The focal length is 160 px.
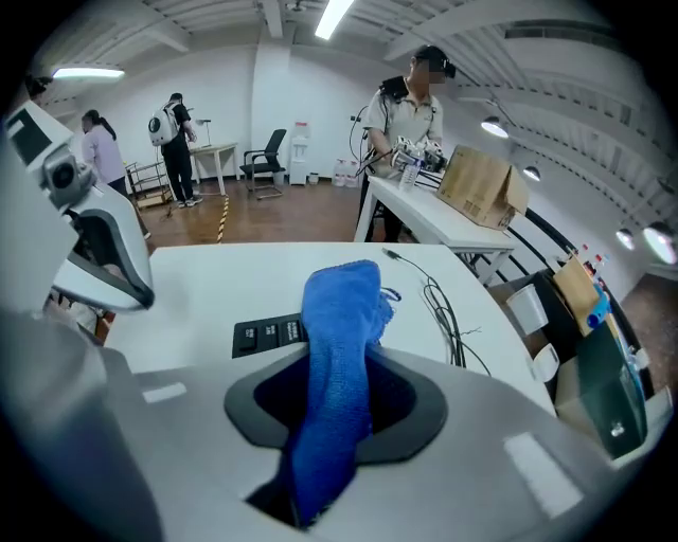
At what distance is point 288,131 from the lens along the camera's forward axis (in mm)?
2251

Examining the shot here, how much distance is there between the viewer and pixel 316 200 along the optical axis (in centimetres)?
235.1

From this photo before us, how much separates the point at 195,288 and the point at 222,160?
366.6cm

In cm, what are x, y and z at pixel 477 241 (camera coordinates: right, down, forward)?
(46.3, -8.5, 43.9)

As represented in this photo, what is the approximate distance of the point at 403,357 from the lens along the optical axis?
0.076 metres

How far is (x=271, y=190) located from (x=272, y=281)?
9.157 feet

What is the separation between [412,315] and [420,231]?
40.1 cm

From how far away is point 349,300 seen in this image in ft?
0.342

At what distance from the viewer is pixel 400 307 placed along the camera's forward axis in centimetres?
19.5

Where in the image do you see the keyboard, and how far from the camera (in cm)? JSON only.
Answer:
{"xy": [270, 333], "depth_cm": 12.6}

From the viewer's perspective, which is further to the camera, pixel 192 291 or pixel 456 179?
pixel 456 179

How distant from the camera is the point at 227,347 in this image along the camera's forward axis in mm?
124

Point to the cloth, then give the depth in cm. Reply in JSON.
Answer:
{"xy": [341, 319], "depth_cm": 9.5}

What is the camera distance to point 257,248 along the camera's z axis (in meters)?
0.233

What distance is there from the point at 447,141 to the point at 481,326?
3.888 meters

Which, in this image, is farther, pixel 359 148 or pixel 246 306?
pixel 359 148

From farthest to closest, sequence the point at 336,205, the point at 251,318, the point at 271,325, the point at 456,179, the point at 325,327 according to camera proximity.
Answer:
the point at 336,205 → the point at 456,179 → the point at 251,318 → the point at 271,325 → the point at 325,327

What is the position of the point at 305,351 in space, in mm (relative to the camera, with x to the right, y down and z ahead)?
(-20, 49, 85)

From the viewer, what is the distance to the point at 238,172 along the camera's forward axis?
255.7 cm
